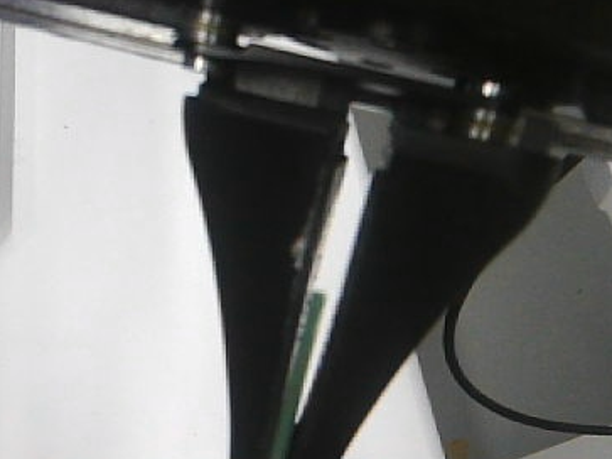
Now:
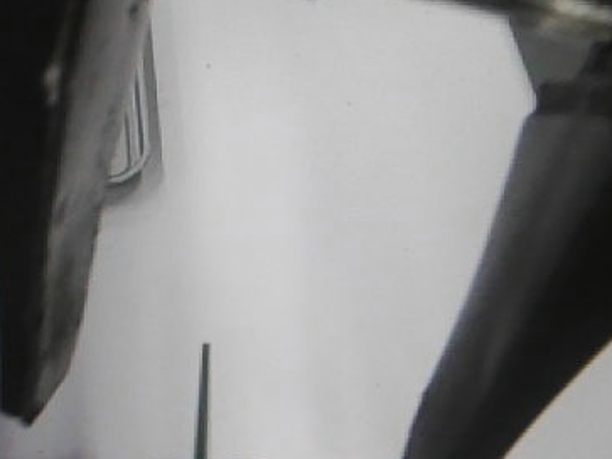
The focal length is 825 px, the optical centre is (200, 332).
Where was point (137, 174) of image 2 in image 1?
out of view
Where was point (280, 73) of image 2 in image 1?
[133, 138]
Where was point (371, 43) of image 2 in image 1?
hidden
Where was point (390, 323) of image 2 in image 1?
[211, 375]
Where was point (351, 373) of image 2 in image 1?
[170, 422]
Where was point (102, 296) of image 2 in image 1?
out of view
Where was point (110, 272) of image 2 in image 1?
out of view
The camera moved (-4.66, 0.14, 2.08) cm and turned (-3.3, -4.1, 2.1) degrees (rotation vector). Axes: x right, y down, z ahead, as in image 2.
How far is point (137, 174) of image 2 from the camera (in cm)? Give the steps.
Match in image 1: out of view, so can't triangulate
Estimated depth ≈ 37.3 cm
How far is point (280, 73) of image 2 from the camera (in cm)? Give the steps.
Match in image 1: (133, 138)
Lens distortion: small
Corrected for the turn = (133, 138) rotated by (3.3, 4.1, -2.1) degrees = (184, 89)
Disparity in x = 184 - 280 = -96 px
Pixels from centre = 184 - 200 = -16 px
Depth = (focal length * move right - pixels from centre * move ahead) / disparity = (825 * (-4.66) - (-16) * 2.08) / (-96) = (-3844.5 - (-33.28)) / (-96) = -3811.22 / (-96) = 39.7 cm
